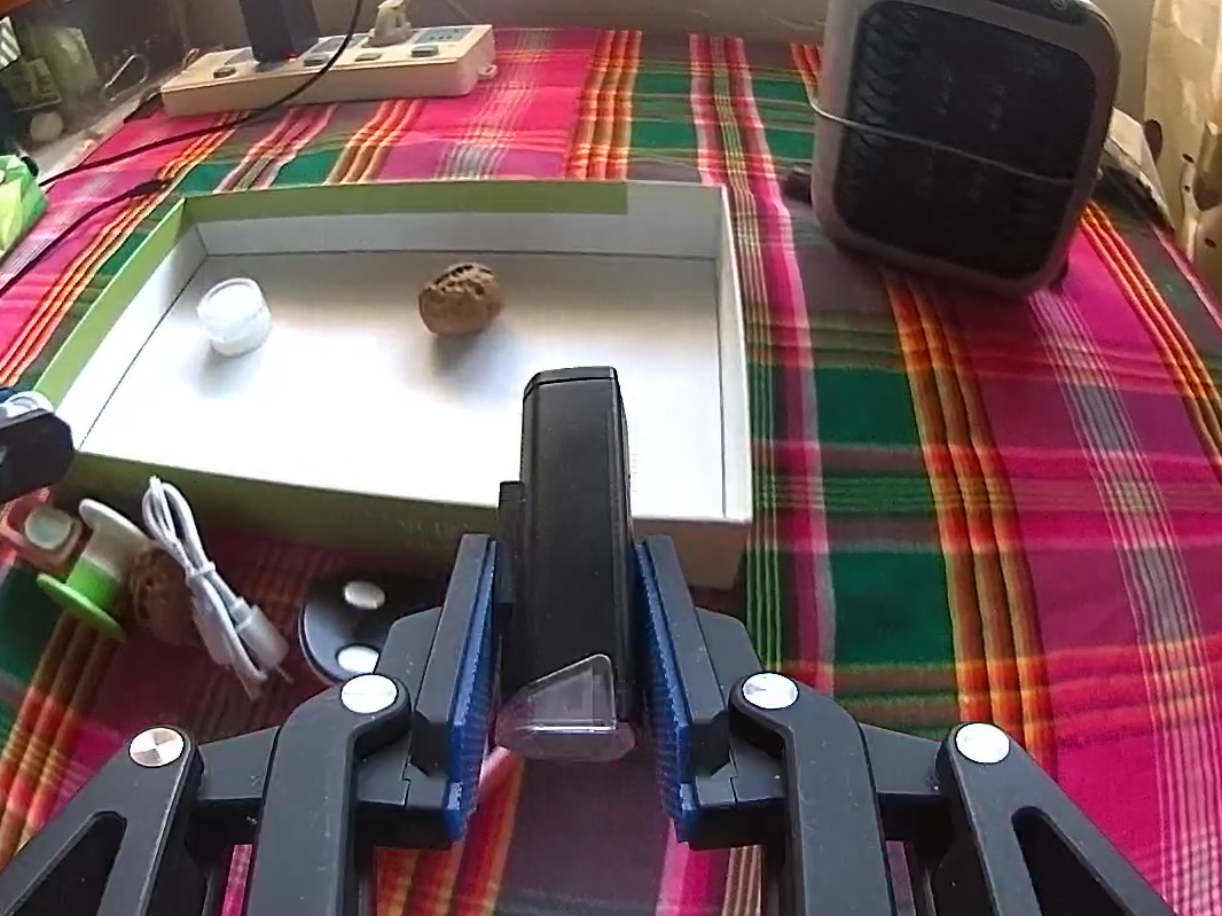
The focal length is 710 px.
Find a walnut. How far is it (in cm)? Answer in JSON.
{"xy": [461, 296], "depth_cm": 23.6}
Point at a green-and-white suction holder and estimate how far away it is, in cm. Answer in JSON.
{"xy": [88, 569], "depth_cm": 16.6}
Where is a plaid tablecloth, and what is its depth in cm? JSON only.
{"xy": [1023, 529], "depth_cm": 18.2}
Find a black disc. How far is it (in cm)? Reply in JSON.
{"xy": [346, 631], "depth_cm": 15.6}
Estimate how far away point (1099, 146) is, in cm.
19.1
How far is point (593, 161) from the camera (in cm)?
34.2
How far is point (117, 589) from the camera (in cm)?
16.8
